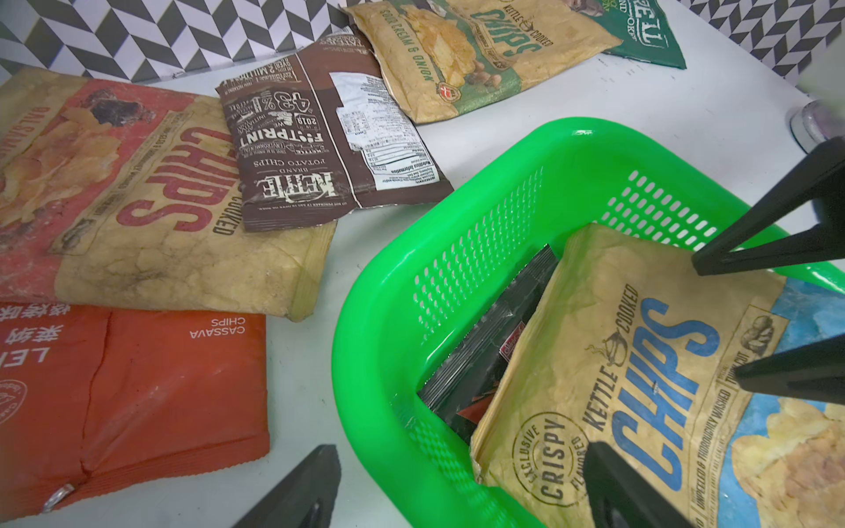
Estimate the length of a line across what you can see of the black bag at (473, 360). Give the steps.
True size: about 12.7 cm
Opposite edges: (442, 419), (522, 268)
Size in pixels = sqrt((522 - 442)^2 + (419 - 268)^2) = 171 px
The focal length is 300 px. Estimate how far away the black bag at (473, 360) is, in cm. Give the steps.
Depth = focal length * true size / size in pixels = 300 * 12.7 / 171 = 22.3 cm
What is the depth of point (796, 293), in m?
0.18
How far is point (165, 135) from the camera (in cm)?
23.4
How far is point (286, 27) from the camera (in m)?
0.34
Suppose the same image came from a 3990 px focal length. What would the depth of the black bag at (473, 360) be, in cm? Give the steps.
Depth = focal length * true size / size in pixels = 3990 * 12.7 / 171 = 296.3 cm
